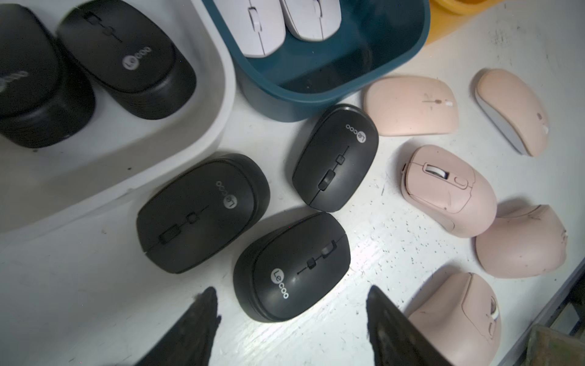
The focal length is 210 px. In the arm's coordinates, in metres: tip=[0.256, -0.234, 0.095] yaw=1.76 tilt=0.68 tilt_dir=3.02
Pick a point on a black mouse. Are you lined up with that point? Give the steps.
Black mouse: at (284, 270)
Where the gripper would land if lowered vertically: (273, 268)
Gap right in the image ≈ 0.009 m
Gap up in the image ≈ -0.003 m
Image right, in the arm's axes = (cos(yaw), sin(yaw)) = (cos(1.76), sin(1.76)) = (-0.188, 0.982)
Image up, in the arm's axes = (-sin(yaw), cos(yaw)) = (-0.982, -0.188)
Move = gap right × image right + gap up × image up = 0.009 × (-0.188, 0.982) + (-0.003) × (-0.982, -0.188) = (0.001, 0.009) m
Target = tip + move = (0.256, -0.234) + (0.001, 0.009) = (0.257, -0.225) m
Length of the move = √(0.001² + 0.009²) = 0.009 m
Lined up (within 0.02 m)? 0.009 < 0.02, so yes
